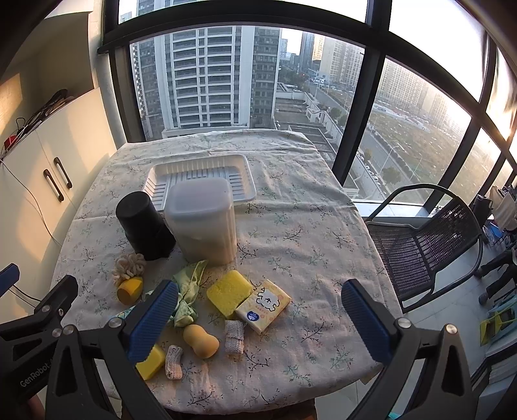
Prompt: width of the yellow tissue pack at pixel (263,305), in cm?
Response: 5.3 cm.

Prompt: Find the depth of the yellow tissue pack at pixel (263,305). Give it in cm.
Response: 28.6 cm.

